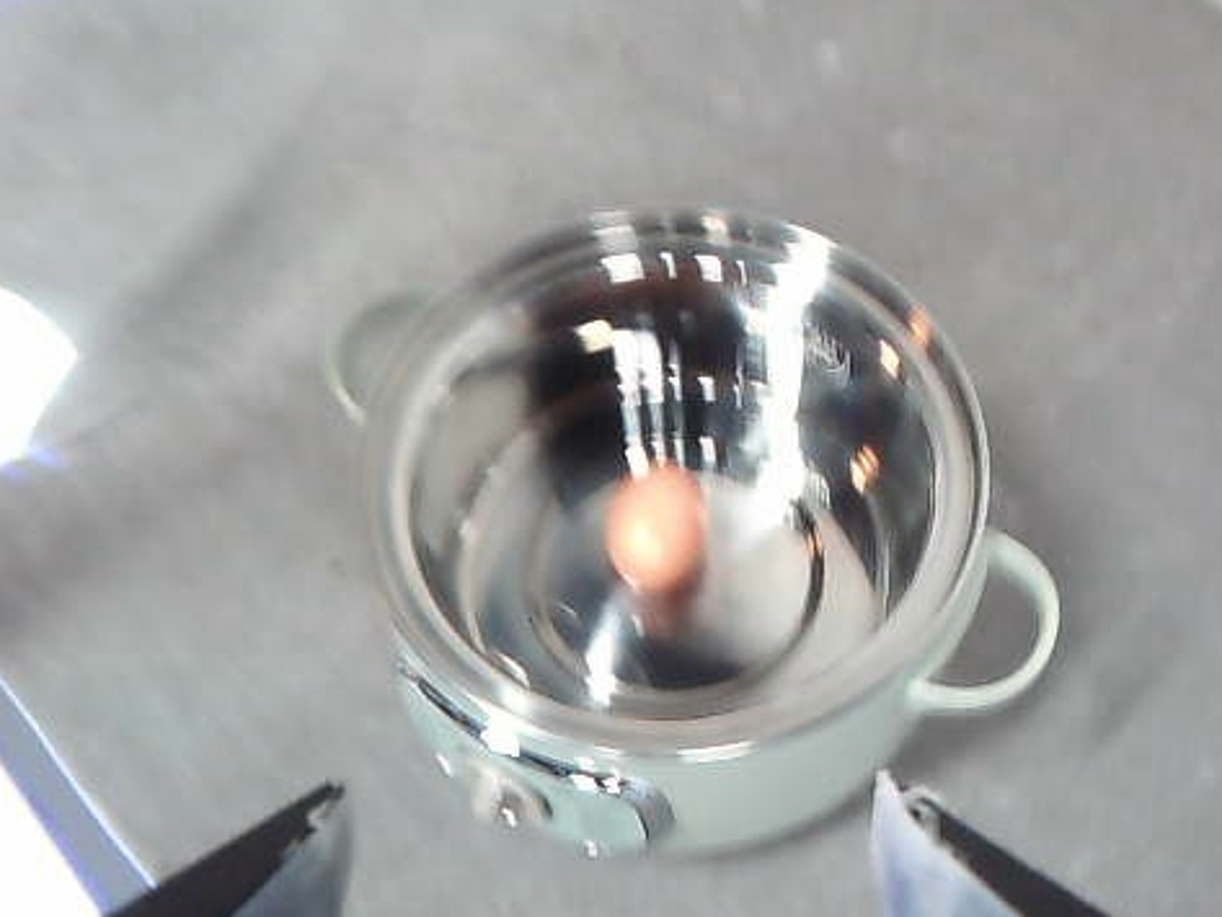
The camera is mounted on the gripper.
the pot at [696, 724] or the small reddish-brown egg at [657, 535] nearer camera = the pot
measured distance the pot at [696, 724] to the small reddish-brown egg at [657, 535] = 108mm
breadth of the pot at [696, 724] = 230mm
